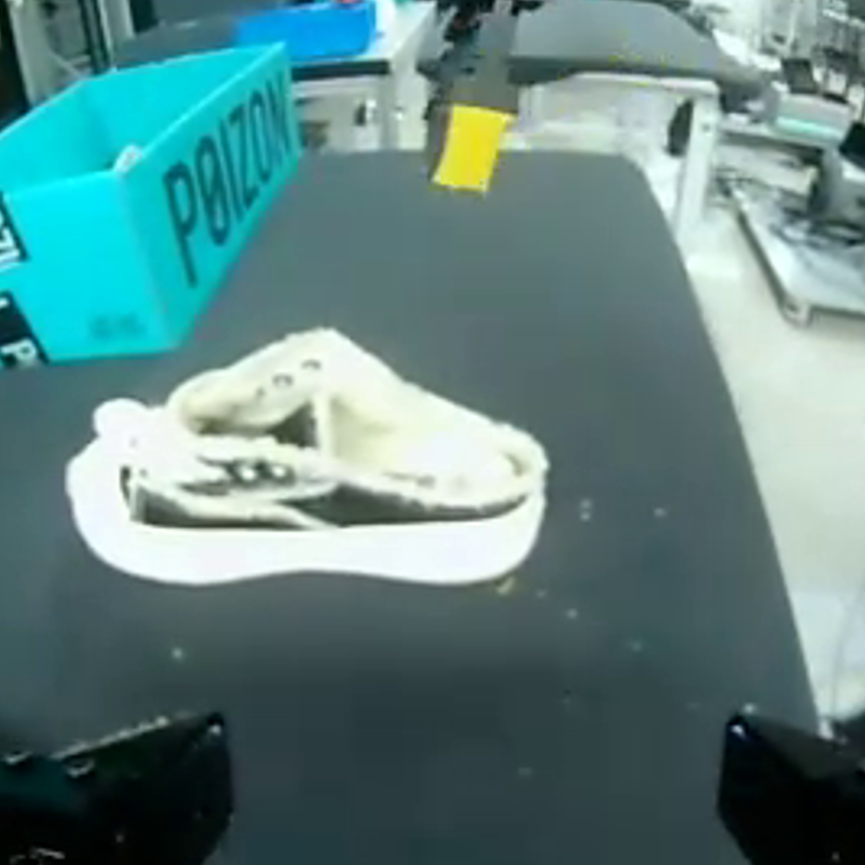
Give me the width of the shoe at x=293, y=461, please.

~12.1 centimetres.

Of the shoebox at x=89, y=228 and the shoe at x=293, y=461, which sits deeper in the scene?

The shoebox.

